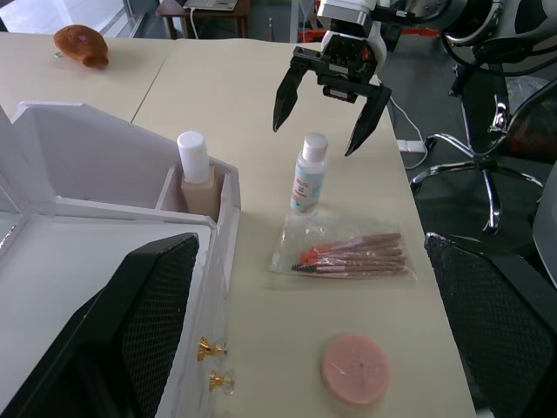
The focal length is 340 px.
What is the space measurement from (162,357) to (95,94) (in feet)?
1.985

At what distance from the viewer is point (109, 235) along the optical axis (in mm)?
224

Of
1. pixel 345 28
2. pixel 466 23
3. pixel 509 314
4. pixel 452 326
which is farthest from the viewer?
pixel 466 23

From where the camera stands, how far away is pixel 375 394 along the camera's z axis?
26.5cm

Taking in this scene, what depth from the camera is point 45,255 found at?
21.4cm

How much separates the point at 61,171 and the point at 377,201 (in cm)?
33.2

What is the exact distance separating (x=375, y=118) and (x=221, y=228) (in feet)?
0.577

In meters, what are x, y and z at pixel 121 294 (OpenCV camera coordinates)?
(-0.030, 0.016, 0.064)

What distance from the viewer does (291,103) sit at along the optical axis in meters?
0.361

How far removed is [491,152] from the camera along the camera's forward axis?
101.9 cm

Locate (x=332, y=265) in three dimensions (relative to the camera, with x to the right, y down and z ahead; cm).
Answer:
(5.4, 5.7, 34.5)

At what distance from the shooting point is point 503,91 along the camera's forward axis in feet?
3.237

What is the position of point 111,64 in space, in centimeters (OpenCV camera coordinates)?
(-30.9, -26.6, 63.1)

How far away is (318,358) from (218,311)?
0.102 metres

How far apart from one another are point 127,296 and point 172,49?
0.716 metres

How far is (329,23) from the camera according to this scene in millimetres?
297

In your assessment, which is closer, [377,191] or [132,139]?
[132,139]

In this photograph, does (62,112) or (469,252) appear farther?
(62,112)

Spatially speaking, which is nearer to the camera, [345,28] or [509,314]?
[509,314]

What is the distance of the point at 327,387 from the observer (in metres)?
0.273

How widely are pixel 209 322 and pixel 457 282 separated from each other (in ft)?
0.573

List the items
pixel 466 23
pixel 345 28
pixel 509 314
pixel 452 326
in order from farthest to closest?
pixel 466 23 > pixel 345 28 > pixel 452 326 > pixel 509 314

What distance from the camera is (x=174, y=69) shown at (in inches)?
24.53
